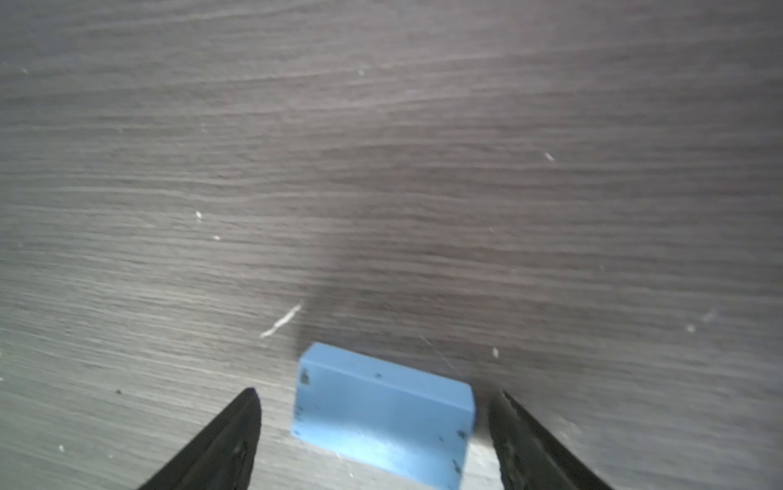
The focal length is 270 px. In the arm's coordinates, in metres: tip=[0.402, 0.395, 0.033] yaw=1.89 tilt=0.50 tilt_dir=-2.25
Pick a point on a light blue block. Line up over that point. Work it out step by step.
Light blue block: pixel (381, 412)
Where the gripper would land: (374, 403)
Error right in the image ≈ 0.003 m
Error up in the image ≈ -0.001 m
Image right, in the arm's axes = (cos(yaw), sin(yaw)) = (cos(1.89), sin(1.89)) = (-0.314, 0.949)
Image up, in the arm's axes = (-sin(yaw), cos(yaw)) = (-0.949, -0.314)
Move = error right × image right + error up × image up = 0.003 × (-0.314, 0.949) + (-0.001) × (-0.949, -0.314) = (0.000, 0.003) m
New position = tip + move = (0.402, 0.395) + (0.000, 0.003) = (0.402, 0.398) m
Distance to move = √(0.000² + 0.003²) = 0.003 m
Already lined up (within 0.02 m)? 0.003 < 0.02, so yes
